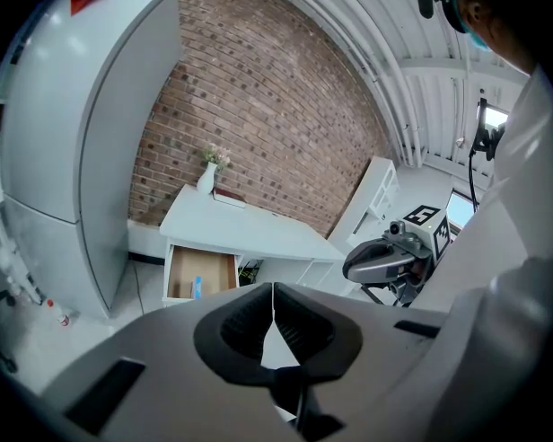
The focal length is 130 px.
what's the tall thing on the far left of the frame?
a fridge
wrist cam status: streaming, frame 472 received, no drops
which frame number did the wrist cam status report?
frame 472
Estimate the camera's range to the drawer seen at <216, 270>. Measure in inches.
26.0 in
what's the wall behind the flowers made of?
brick
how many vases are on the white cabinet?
one
